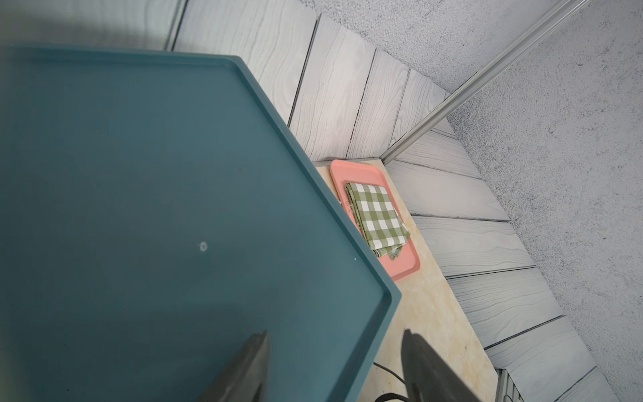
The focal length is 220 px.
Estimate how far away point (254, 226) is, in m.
0.131
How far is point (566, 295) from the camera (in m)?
0.567
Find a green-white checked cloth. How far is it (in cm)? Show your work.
Position in the image: (385, 232)
Opposite edges: (358, 183), (397, 255)
Size in the image = sqrt((397 - 358)^2 + (255 - 183)^2) = 82 px
Actual size: about 19.2 cm
Depth = focal length * actual size / size in the image = 220 * 19.2 / 82 = 51.5 cm
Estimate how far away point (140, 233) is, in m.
0.103
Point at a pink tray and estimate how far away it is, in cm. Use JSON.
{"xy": [347, 172], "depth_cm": 56.8}
